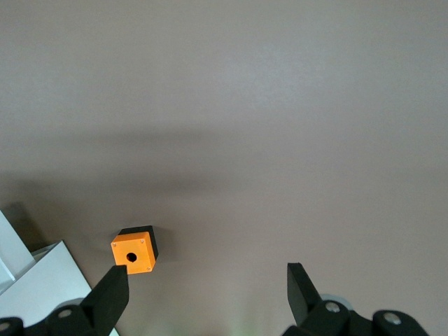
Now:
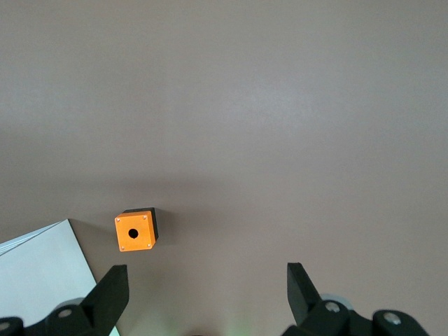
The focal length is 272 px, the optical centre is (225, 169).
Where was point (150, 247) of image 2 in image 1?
[150, 269]
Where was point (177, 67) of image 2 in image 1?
[166, 75]
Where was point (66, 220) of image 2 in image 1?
[61, 241]
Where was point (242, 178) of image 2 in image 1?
[243, 192]
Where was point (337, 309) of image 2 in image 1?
on the gripper
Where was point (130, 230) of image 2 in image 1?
[128, 254]
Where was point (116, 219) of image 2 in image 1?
[112, 243]
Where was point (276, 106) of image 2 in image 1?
[277, 115]
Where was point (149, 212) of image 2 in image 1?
[147, 233]
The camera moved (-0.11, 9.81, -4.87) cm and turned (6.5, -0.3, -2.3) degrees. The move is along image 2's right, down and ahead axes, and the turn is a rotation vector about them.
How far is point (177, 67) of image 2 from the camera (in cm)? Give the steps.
In image 1: (166, 75)
Lens distortion: small
With the camera's turn undone = (166, 75) rotated by (-6.5, 0.3, 2.3) degrees = (172, 106)
Shift in y = 106 − 67 = 39 px
Pixels from centre = 106 − 169 = -63 px
Depth = (focal length × move down − pixels from centre × move ahead) / shift = (272 × 9.81 − (-63) × (-4.87)) / 39 = (2668.32 − 306.81) / 39 = 2361.51 / 39 = 60.6 cm
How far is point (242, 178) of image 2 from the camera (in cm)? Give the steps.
In image 1: (243, 192)
Lens distortion: small
With the camera's turn undone = (243, 192) rotated by (-6.5, 0.3, 2.3) degrees = (243, 224)
Shift in y = 224 − 178 = 46 px
Pixels from centre = 224 − 169 = 55 px
Depth = (focal length × move down − pixels from centre × move ahead) / shift = (272 × 9.81 − 55 × (-4.87)) / 46 = (2668.32 − (-267.85)) / 46 = 2936.17 / 46 = 63.8 cm
